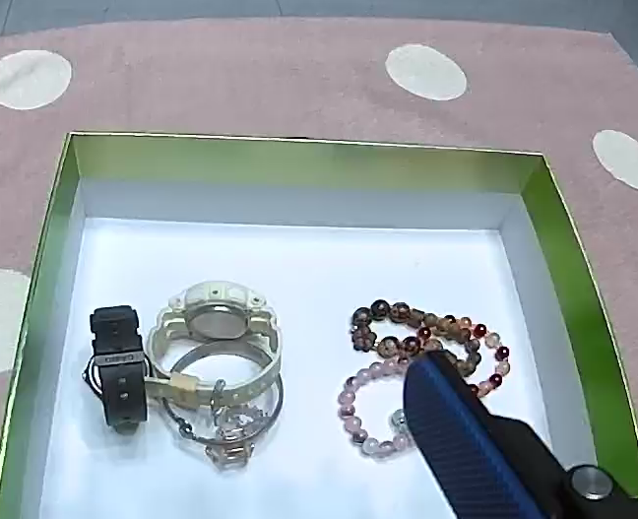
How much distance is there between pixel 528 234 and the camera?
363 mm

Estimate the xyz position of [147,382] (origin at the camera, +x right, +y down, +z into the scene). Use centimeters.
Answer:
(-7.7, 5.8, 26.8)

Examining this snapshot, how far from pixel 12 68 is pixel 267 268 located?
26.0 centimetres

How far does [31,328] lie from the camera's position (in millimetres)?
235

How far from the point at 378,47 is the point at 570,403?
333mm

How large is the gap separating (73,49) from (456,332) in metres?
0.352

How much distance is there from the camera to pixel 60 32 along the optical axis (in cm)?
43.4

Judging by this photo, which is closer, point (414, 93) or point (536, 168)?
point (536, 168)

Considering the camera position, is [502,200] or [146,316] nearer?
[146,316]

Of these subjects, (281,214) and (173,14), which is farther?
(173,14)

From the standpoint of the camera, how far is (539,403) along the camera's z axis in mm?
335

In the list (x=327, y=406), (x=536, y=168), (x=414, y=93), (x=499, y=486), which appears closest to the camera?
(x=499, y=486)

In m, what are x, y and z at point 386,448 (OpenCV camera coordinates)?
(0.038, 0.097, 0.303)

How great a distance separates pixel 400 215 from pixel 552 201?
0.314 feet

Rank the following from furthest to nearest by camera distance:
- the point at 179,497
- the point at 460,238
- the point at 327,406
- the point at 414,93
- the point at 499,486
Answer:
the point at 414,93
the point at 460,238
the point at 327,406
the point at 179,497
the point at 499,486

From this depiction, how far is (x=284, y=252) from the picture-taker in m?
0.359

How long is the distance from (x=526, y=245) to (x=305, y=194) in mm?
144

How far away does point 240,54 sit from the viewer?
0.462m

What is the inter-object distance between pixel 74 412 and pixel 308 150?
18.2cm

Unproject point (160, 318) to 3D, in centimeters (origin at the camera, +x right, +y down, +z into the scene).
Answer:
(-7.7, 3.0, 29.1)

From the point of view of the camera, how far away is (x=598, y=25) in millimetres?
1566

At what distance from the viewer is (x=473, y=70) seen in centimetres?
51.0

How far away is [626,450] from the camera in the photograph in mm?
254
